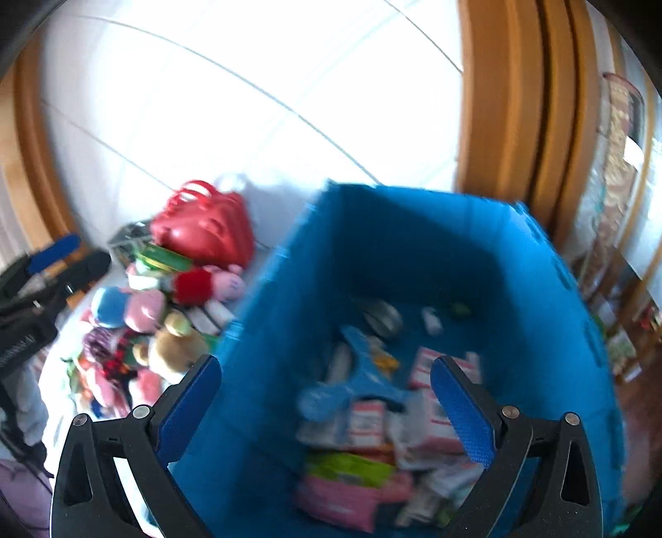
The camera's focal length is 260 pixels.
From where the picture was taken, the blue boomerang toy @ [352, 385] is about 15.1in away.
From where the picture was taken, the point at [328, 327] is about 18.6in away.
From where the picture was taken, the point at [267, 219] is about 30.6in away.
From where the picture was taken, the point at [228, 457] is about 7.1in away.
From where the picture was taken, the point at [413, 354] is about 20.0in away.
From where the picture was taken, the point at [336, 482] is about 10.7in away.
